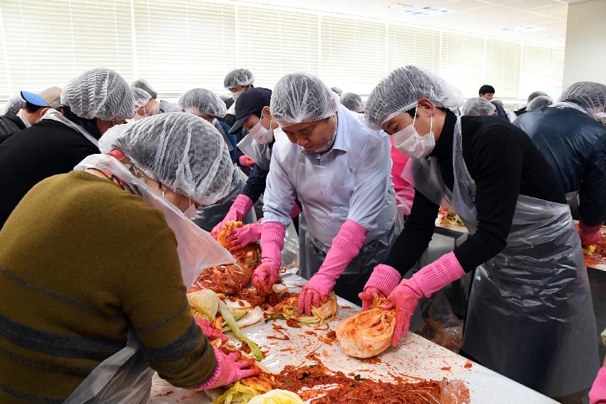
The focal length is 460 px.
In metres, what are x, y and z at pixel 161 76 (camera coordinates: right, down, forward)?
(-2.40, -2.13, 7.75)

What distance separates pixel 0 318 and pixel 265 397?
2.44 ft

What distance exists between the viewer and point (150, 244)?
1.09m

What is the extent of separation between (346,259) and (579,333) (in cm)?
117

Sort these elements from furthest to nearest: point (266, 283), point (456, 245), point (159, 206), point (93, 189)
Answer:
point (456, 245) > point (266, 283) > point (159, 206) > point (93, 189)

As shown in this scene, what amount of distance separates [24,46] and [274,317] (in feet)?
21.2

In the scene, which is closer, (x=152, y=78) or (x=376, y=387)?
(x=376, y=387)

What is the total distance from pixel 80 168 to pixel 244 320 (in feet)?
3.74

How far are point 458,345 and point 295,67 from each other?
7.60 meters

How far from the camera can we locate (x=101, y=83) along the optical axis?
8.38 ft

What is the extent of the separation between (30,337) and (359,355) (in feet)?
3.85

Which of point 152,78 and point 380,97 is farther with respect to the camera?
point 152,78

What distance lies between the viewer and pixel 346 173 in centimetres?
257

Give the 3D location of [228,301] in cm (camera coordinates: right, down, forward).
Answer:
(-38, 51, 234)

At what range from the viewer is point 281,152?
2701mm

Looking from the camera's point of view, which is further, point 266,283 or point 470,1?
point 470,1

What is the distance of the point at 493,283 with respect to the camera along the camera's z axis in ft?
7.52

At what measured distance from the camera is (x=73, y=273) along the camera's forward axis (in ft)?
3.52

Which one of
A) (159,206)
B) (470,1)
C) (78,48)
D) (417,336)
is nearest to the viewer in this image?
(159,206)

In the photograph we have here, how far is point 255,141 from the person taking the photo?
3.46m

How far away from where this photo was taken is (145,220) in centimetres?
110

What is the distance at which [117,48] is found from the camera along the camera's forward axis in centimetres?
730

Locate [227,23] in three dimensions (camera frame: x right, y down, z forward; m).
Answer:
(-1.38, -3.25, 8.34)
